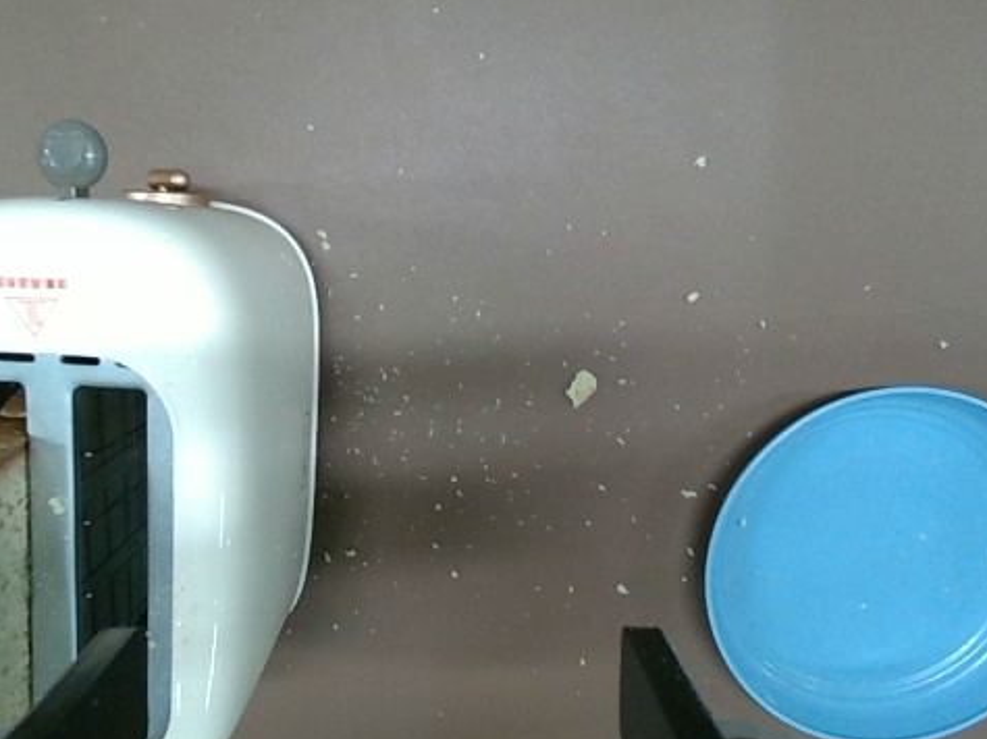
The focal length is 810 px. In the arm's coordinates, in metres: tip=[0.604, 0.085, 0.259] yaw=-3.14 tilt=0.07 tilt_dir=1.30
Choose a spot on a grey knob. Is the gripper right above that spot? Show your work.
Grey knob: at (71, 150)
Where the gripper would land: (428, 378)
Error right in the picture ~ -0.115 m
Error up in the picture ~ 0.110 m
Picture right, in the arm's axes = (cos(yaw), sin(yaw)) = (cos(-3.14), sin(-3.14)) = (-1.000, -0.002)
Picture up, in the arm's axes = (-sin(yaw), cos(yaw)) = (0.002, -1.000)
Move = error right * picture right + error up * picture up = -0.115 * (-1.000, -0.002) + 0.110 * (0.002, -1.000) = (0.115, -0.110) m
New position = tip + move = (0.604, 0.085) + (0.115, -0.110) = (0.719, -0.025) m
Distance to move = sqrt(0.115**2 + (-0.110)**2) = 0.159 m
Lined up (within 0.02 m)? 0.159 >= 0.02, so no
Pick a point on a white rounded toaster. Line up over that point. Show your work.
White rounded toaster: at (150, 316)
Where the gripper would land: (428, 378)
Error right in the picture ~ -0.084 m
Error up in the picture ~ 0.055 m
Picture right, in the arm's axes = (cos(yaw), sin(yaw)) = (cos(-3.14), sin(-3.14)) = (-1.000, -0.002)
Picture up, in the arm's axes = (-sin(yaw), cos(yaw)) = (0.002, -1.000)
Move = error right * picture right + error up * picture up = -0.084 * (-1.000, -0.002) + 0.055 * (0.002, -1.000) = (0.084, -0.055) m
New position = tip + move = (0.604, 0.085) + (0.084, -0.055) = (0.688, 0.030) m
Distance to move = sqrt(0.084**2 + (-0.055)**2) = 0.100 m
Lined up before the move (within 0.02 m)? 0.100 >= 0.02, so no
